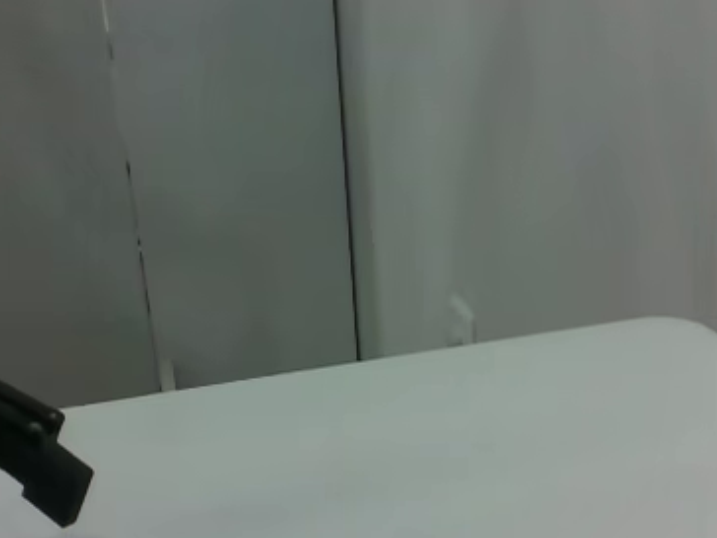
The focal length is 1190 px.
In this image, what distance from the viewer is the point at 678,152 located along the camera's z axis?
0.84 metres

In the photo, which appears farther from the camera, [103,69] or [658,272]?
[103,69]

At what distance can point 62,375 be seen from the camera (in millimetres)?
2076

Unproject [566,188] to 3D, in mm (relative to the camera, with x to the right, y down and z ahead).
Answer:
(176, -68, 1029)

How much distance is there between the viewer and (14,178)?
1921 mm

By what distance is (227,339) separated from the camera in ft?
6.67

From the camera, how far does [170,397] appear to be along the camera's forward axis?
2.273ft

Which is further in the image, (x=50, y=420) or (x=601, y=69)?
(x=601, y=69)

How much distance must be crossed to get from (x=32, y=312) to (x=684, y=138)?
1439 mm

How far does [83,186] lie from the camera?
192.5 centimetres

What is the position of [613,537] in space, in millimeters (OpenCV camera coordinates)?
(117, 123, 545)

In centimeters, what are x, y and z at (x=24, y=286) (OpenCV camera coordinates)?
(-56.4, 3.0, 200.3)

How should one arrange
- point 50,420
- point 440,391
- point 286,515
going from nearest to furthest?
point 50,420
point 286,515
point 440,391

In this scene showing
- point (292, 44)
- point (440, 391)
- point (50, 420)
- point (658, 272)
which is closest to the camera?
point (50, 420)

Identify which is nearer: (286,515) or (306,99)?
(286,515)

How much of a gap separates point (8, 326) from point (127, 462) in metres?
1.50

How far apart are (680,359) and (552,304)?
1.228 feet

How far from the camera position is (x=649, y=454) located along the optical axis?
61.5 cm

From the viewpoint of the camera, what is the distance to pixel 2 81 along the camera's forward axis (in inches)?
72.78

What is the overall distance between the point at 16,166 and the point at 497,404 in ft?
4.62

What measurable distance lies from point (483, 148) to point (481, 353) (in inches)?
20.21

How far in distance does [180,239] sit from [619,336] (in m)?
1.29

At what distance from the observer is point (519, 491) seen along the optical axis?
0.58 meters
